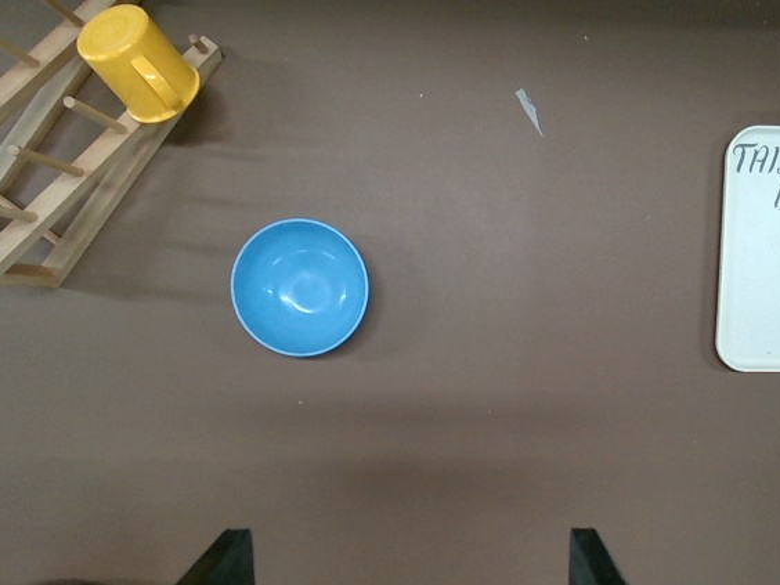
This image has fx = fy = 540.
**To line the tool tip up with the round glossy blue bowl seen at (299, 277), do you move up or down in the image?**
Up, in the camera frame.

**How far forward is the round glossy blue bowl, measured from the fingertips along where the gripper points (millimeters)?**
Still 405 mm.

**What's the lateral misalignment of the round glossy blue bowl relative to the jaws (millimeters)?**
Probably 145 mm to the left.

